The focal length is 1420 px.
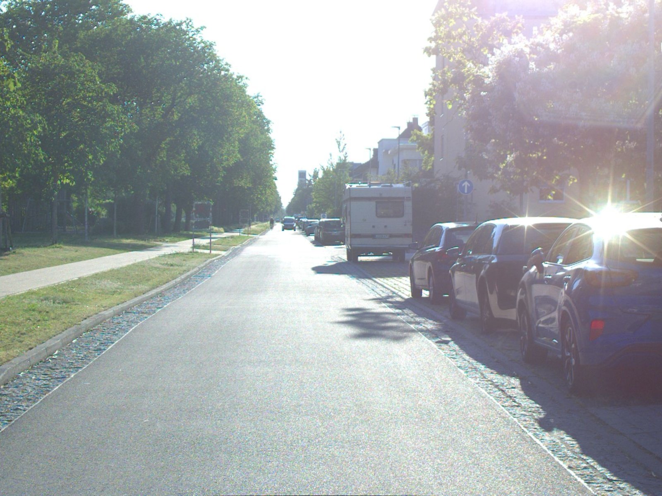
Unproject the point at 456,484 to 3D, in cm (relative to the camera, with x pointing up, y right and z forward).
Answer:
(-136, 73, 822)

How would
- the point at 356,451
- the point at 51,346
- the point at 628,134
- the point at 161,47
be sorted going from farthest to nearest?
the point at 161,47 → the point at 628,134 → the point at 51,346 → the point at 356,451

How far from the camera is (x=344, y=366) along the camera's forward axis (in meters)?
14.2

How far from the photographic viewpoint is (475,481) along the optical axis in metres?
8.39

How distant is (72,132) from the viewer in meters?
51.5

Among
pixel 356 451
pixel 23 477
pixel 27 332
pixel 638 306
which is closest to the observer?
pixel 23 477

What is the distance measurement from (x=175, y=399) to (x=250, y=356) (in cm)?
337

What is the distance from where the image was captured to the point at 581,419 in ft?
36.6

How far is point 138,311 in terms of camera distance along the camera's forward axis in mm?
22650

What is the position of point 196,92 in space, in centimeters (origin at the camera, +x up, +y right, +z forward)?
(870, -759, 7964)

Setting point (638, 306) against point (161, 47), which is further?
point (161, 47)

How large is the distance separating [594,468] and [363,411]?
247 centimetres

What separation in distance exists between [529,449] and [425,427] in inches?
39.8

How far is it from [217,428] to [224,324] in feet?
30.5

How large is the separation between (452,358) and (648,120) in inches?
607

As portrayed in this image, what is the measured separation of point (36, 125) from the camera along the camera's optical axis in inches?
1697

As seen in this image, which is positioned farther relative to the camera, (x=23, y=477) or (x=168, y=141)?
(x=168, y=141)

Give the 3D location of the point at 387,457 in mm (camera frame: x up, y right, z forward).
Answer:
(-1335, 361, 9090)

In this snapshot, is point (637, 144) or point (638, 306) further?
point (637, 144)

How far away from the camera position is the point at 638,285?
11.6m

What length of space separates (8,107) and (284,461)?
118ft

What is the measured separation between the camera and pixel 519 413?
1134cm

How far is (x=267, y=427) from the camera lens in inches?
397
